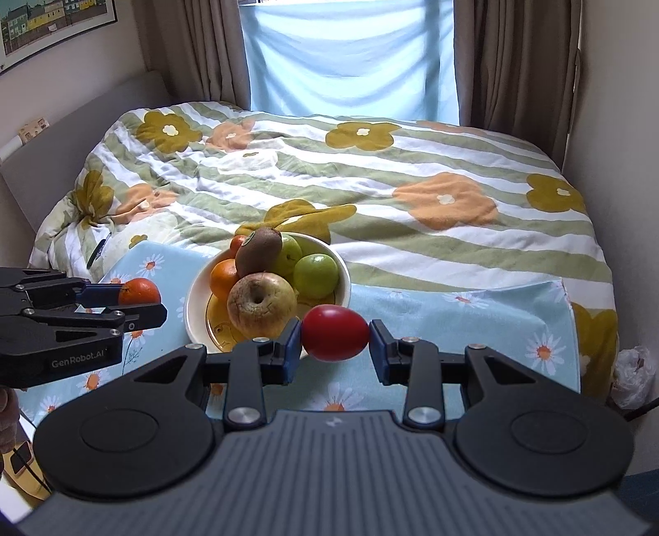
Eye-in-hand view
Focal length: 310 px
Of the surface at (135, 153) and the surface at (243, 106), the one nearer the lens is the surface at (135, 153).
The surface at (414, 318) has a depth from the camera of 33 centimetres.
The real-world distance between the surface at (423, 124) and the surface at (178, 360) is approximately 125 centimetres.
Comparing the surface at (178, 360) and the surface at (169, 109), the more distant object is the surface at (169, 109).
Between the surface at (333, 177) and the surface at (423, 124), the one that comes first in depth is the surface at (333, 177).
